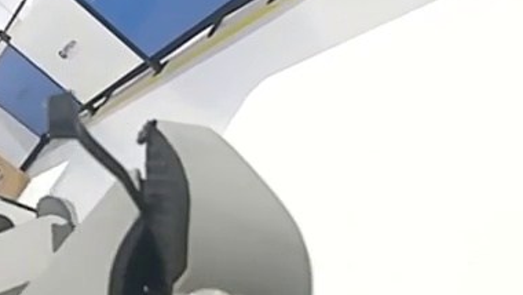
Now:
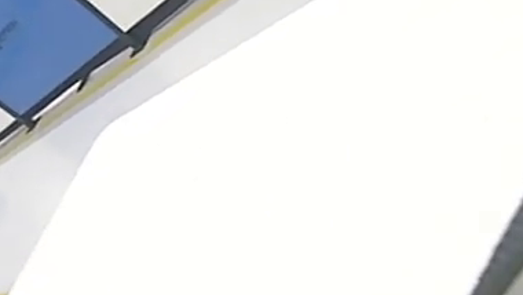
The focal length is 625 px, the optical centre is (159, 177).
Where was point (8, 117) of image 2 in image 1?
[137, 59]
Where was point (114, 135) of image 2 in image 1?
[274, 90]
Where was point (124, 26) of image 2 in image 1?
out of view
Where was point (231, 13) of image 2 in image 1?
out of view
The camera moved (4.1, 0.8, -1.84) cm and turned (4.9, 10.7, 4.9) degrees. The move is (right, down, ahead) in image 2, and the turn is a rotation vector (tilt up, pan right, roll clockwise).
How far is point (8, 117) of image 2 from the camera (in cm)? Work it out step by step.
Same point in image 1: (137, 59)
Lens distortion: small
Corrected for the turn = (137, 59) rotated by (-4.9, -10.7, -4.9) degrees = (11, 119)
Parallax in x = 11 - 8 = 3 px, too small to triangulate
Depth ≈ 406.9 cm
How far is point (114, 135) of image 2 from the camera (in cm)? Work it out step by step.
Same point in image 1: (274, 90)
Lens distortion: small
Corrected for the turn = (274, 90) rotated by (-4.9, -10.7, -4.9) degrees = (150, 141)
Parallax in x = 150 - 114 = 36 px
Pixels from centre = 150 - 159 = -9 px
Depth = (focal length · move right - pixels from centre · move ahead) / parallax = (625 · 4.1 - (-9) · (-1.84)) / 36 = (2562.5 - 16.56) / 36 = 2545.94 / 36 = 70.7 cm
